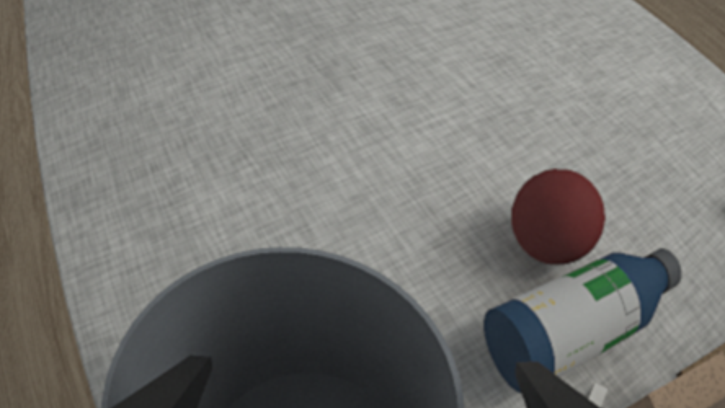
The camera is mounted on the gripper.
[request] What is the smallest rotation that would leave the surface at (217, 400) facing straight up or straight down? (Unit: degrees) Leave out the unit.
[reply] 90
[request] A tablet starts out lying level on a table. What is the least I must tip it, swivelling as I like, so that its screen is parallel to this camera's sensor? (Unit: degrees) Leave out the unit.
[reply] 36
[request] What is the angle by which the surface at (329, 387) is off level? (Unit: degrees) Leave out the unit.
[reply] 0
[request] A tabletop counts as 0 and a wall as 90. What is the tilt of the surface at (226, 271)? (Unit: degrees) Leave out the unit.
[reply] 90
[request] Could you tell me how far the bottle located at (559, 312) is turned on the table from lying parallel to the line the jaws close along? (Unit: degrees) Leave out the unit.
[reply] 24
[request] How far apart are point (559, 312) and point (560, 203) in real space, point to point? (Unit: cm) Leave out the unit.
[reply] 7
